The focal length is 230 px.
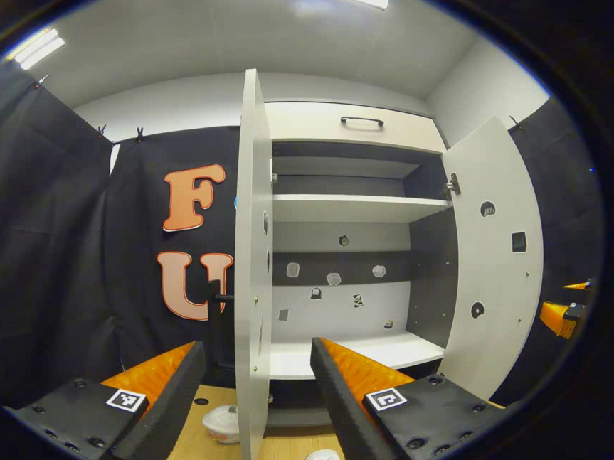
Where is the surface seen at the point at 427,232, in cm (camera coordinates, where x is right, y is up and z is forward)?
(38.9, -0.3, 65.2)

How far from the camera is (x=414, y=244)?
0.724 m

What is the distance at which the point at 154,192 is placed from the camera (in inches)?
29.17

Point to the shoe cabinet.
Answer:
[358,193]

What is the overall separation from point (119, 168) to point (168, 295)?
684 mm

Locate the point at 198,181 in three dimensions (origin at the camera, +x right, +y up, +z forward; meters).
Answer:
(-0.407, 0.219, 0.786)

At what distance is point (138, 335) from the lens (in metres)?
0.595

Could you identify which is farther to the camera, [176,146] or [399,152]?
[176,146]

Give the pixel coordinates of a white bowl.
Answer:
(223,424)

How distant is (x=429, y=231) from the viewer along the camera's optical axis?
64.5 cm

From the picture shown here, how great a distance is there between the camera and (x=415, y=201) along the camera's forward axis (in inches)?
20.45

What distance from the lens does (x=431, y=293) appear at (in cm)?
59.5

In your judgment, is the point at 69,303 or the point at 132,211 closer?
the point at 69,303

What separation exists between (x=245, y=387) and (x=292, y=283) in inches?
19.54

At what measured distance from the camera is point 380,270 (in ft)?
2.347

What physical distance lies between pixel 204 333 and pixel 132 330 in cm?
29.5

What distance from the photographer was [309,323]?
65.8cm

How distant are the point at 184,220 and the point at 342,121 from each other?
650mm
